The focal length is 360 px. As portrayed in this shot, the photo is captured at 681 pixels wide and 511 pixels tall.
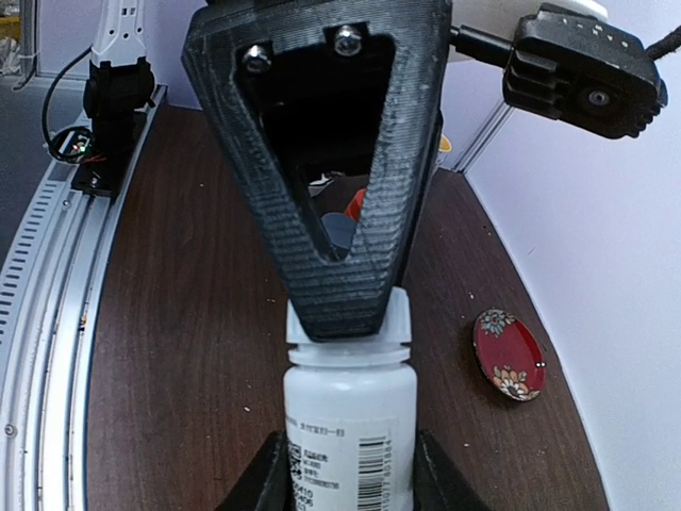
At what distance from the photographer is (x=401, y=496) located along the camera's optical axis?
0.07 metres

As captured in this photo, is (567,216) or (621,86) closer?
(621,86)

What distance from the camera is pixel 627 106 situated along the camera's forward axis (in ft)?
0.28

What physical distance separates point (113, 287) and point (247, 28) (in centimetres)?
35.5

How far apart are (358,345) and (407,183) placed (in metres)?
0.04

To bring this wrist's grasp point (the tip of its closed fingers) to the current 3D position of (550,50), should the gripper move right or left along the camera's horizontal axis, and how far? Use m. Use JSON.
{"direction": "right", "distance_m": 0.057}

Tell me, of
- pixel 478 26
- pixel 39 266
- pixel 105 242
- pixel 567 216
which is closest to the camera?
pixel 478 26

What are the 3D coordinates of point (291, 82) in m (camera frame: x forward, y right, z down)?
(0.080, -0.013, -0.041)

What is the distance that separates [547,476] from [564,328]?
295mm

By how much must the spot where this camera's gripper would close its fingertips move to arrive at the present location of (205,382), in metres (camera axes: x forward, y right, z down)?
(0.225, -0.137, 0.071)

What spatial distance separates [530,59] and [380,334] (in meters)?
0.09

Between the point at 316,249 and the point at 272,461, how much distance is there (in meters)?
0.05

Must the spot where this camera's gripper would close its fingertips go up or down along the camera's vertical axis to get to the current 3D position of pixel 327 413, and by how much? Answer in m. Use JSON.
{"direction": "up", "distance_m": 0.021}

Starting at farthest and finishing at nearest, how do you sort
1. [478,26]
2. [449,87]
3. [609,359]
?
[449,87], [609,359], [478,26]

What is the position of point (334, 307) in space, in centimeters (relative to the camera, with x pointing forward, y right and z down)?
(7.0, -0.2, 1.1)

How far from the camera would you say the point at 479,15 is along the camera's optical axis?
0.304ft

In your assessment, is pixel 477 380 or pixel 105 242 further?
pixel 477 380

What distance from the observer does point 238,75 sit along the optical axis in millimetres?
73

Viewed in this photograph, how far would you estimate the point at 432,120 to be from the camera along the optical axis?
6.8cm

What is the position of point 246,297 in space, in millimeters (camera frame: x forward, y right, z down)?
(398, -112, 51)

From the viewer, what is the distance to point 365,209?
0.227ft

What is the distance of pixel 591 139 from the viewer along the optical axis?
0.57m

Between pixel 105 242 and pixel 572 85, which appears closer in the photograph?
pixel 572 85

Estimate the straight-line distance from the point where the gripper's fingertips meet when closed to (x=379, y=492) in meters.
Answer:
0.03

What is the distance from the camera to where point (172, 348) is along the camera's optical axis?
1.059 feet

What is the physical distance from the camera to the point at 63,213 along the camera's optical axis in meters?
0.34

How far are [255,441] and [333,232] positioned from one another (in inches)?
8.52
